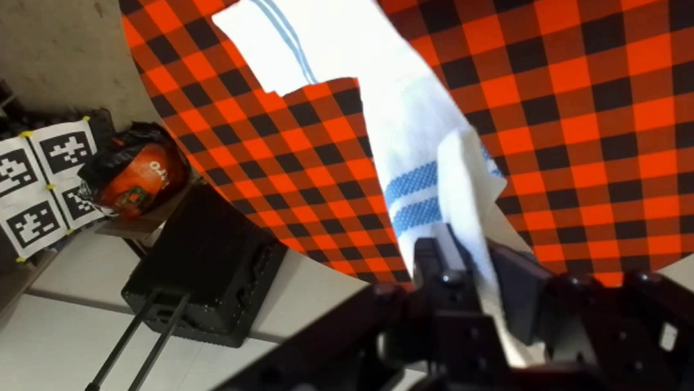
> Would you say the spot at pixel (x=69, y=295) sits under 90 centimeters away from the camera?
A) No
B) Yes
A)
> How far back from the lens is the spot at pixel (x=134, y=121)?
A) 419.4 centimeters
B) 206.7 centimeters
B)
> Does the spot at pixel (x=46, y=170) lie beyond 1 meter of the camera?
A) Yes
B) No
A)
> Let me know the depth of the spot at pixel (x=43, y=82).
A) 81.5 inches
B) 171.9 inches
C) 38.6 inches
A)
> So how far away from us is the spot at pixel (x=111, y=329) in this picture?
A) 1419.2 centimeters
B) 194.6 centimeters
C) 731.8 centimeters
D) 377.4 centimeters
B)
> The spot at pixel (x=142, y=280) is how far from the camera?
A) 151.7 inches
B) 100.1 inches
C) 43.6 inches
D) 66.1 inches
D)
